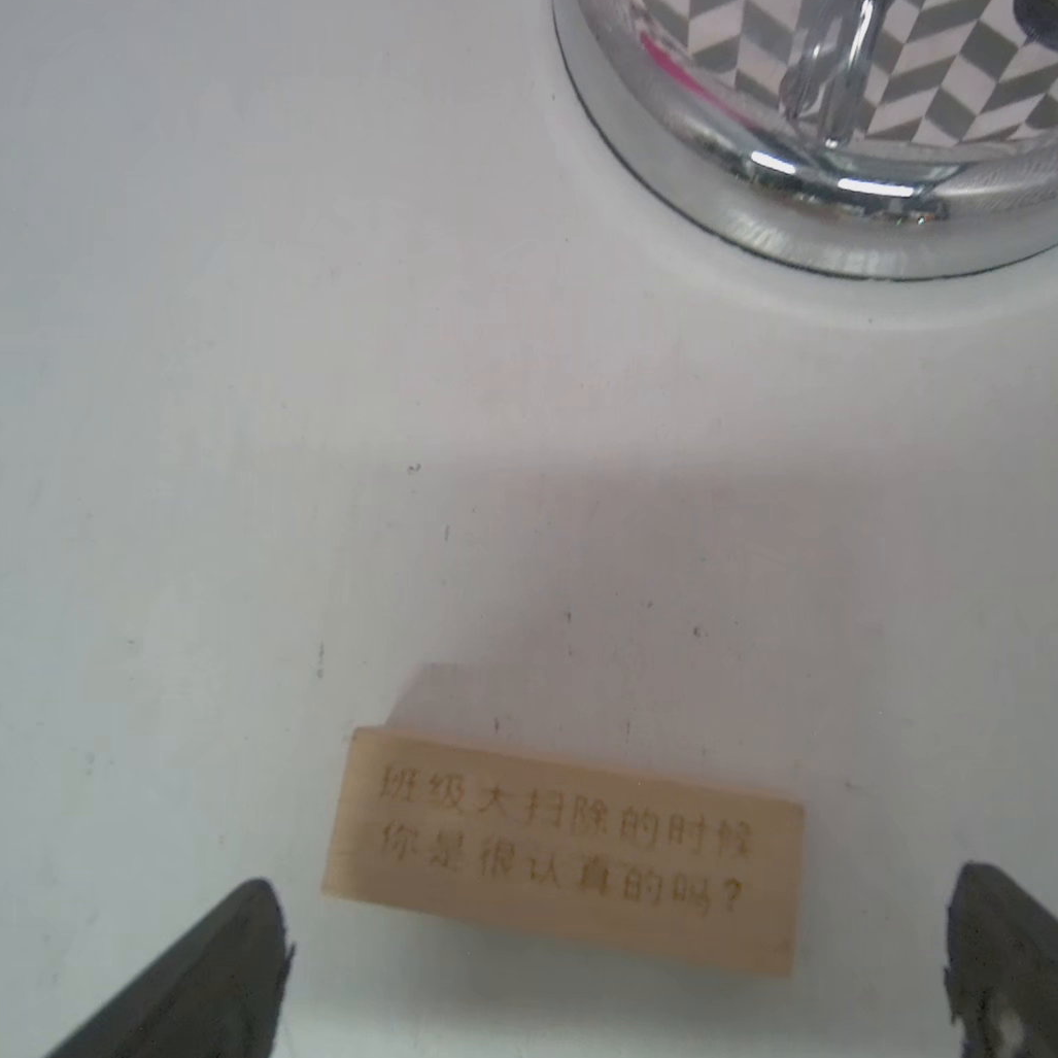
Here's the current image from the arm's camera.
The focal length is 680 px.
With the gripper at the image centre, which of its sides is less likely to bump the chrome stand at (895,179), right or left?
left

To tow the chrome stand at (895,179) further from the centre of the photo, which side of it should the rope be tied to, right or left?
right

